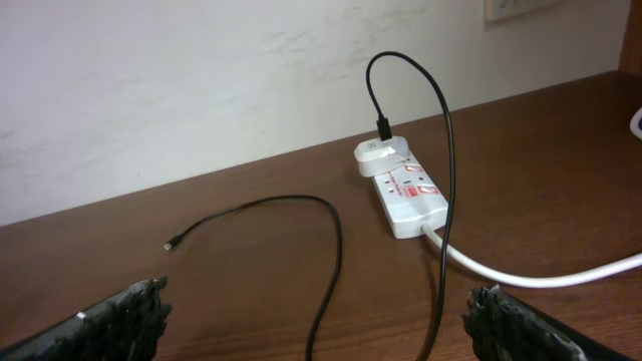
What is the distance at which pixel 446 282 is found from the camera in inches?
11.48

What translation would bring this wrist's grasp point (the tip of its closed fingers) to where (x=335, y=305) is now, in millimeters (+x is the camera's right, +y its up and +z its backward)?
(16, -81, -205)

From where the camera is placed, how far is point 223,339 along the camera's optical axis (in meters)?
0.297

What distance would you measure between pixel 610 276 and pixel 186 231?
1.550ft

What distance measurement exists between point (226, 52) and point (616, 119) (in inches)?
23.21

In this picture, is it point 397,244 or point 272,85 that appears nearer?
point 397,244

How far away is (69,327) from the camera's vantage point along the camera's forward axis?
6.4 centimetres

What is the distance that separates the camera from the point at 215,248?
0.424m

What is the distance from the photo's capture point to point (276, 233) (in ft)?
1.375

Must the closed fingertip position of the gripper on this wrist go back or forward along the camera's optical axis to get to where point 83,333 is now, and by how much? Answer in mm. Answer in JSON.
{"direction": "back", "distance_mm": 31}

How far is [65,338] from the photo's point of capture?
0.199 ft

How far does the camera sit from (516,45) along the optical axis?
1.838 feet

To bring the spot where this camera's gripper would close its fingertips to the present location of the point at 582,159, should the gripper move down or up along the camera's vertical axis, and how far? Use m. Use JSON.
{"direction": "up", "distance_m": 0.059}

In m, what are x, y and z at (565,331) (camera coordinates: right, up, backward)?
(0.050, -0.031, -0.066)

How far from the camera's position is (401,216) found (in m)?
0.346

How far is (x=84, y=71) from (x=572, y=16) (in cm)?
82.5

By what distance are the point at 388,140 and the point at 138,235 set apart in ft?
1.324

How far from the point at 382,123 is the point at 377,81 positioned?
0.184 meters

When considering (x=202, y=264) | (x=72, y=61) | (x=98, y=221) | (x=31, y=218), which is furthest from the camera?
(x=31, y=218)

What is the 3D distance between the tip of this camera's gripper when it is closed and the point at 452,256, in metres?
0.236

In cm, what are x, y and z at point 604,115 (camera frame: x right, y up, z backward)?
(41.3, 9.2, -46.5)

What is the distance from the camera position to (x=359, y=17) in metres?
0.528

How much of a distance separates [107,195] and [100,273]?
0.274 m

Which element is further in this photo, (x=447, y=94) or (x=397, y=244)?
(x=447, y=94)

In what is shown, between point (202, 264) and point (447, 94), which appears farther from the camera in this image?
point (447, 94)

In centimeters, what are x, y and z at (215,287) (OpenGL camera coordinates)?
(-11.4, -12.0, -36.0)

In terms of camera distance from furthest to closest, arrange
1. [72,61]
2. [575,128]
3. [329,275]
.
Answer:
1. [72,61]
2. [575,128]
3. [329,275]
